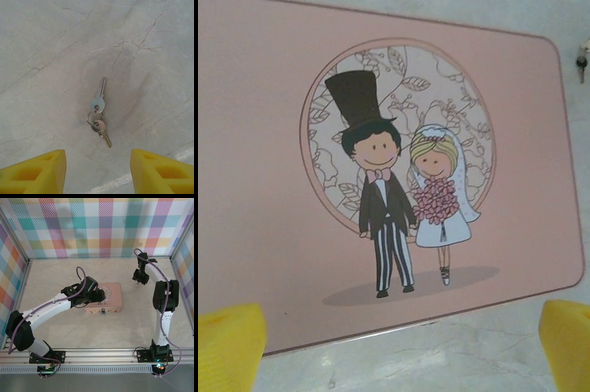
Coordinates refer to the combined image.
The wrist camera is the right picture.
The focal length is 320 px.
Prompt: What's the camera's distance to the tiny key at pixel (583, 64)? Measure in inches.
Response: 13.9 in.

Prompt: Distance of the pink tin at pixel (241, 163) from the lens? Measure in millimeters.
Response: 151 mm.

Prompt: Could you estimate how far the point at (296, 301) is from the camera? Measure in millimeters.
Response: 153 mm.

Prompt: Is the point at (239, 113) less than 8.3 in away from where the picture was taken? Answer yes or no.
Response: Yes.

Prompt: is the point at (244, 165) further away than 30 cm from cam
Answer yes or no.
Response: No.

